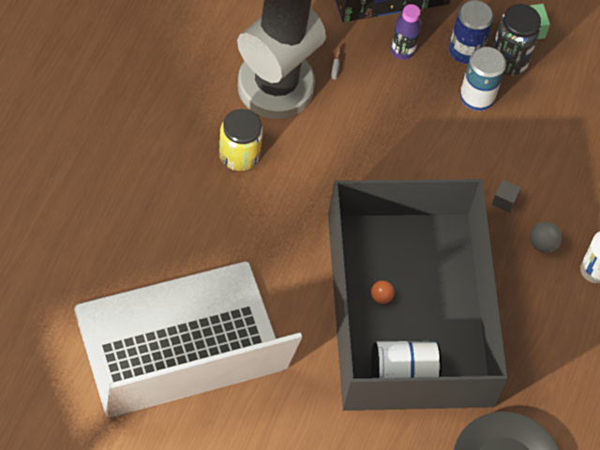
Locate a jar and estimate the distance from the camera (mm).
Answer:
(517, 37), 3233 mm

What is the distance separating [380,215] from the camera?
316.6 cm

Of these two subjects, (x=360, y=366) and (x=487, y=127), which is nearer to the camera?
(x=360, y=366)

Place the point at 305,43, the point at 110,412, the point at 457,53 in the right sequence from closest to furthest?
the point at 110,412, the point at 305,43, the point at 457,53

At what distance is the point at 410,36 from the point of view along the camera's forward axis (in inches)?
128.85

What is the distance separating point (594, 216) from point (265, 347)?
2.433 feet

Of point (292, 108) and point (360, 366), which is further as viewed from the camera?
point (292, 108)

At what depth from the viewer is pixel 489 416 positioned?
297.6 cm

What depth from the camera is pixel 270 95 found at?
10.613 ft

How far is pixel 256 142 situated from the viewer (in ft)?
10.252

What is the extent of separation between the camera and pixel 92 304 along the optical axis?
3.026 m

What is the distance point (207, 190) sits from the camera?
3.167 m

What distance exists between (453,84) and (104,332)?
2.717 ft

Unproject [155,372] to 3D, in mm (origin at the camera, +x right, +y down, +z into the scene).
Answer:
(-227, 231, 2767)

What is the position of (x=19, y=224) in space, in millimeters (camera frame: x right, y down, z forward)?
(-493, -1, 3102)

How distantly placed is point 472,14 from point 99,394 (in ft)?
3.221

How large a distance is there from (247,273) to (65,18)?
637mm

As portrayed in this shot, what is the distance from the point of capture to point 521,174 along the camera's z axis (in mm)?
3237
